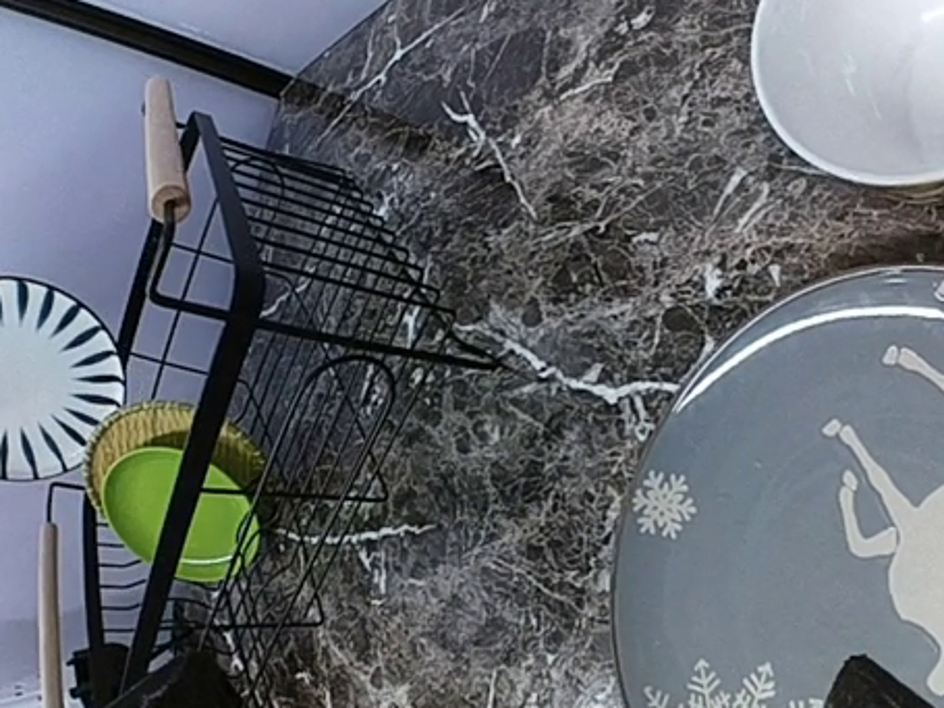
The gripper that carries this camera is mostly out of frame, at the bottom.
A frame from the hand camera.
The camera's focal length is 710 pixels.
1. Please report the left/right offset of the cream bowl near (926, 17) from the gripper.
[A] left: 146 mm
[B] right: 146 mm
B
2. I'm aiming for the grey deer plate near (922, 470): left or right from here?
[A] left
[B] right
B
3. In the gripper's own frame, what's the up/down move from the current aim to the cream bowl?
[A] up: 104 mm
[B] down: 104 mm
A
4. how far forward along the gripper's pointing direction is the cream bowl relative to the finger tips
[A] 273 mm
[B] 180 mm
B
